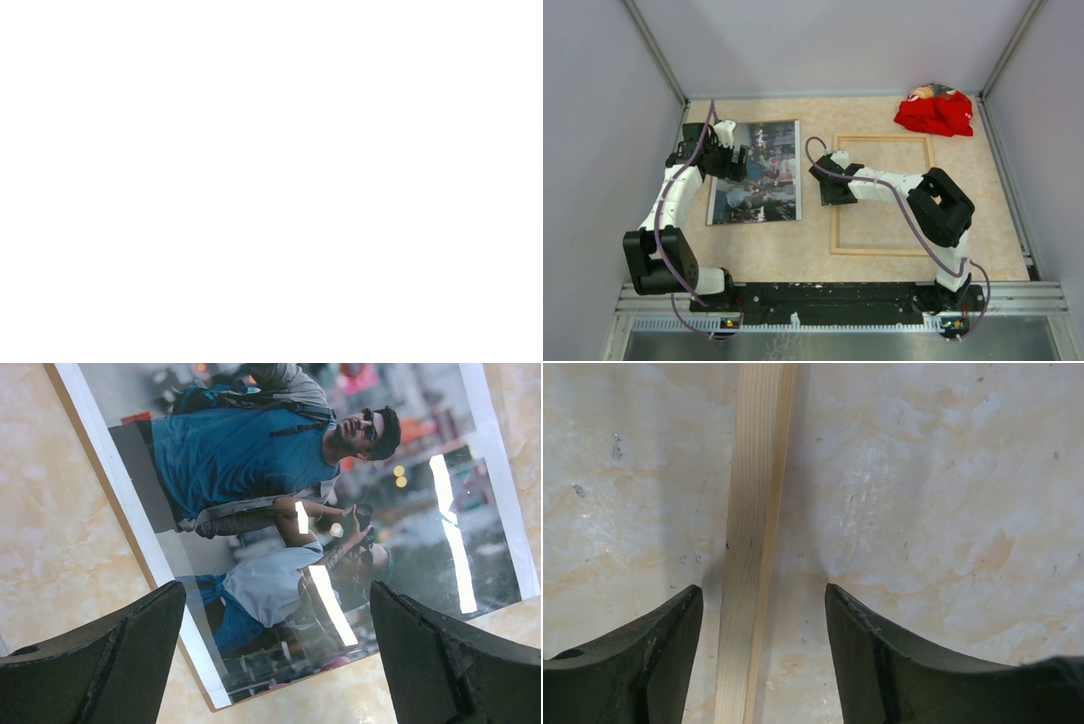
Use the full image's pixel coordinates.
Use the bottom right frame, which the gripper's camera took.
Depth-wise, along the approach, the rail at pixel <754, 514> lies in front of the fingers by 2.1 centimeters.
